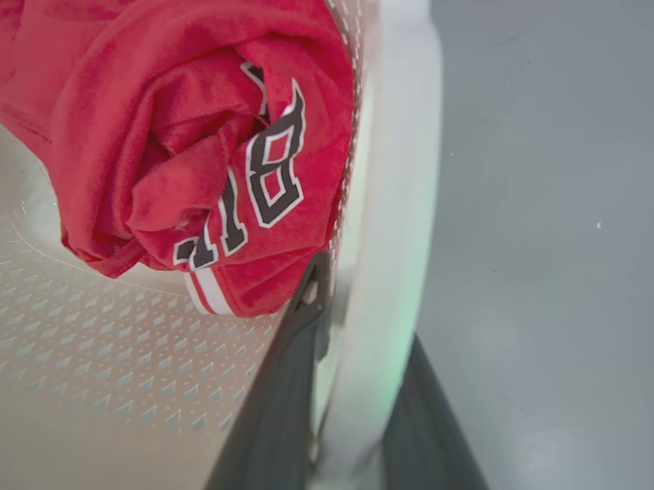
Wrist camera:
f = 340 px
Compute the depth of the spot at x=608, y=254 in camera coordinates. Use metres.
0.207 metres.

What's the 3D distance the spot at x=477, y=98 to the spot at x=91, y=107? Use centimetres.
19.8 centimetres.

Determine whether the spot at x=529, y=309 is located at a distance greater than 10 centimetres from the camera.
Yes.

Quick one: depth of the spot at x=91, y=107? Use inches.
5.7 inches.

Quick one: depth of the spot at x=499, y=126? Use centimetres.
19.7 centimetres.

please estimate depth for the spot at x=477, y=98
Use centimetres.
19.5 centimetres.

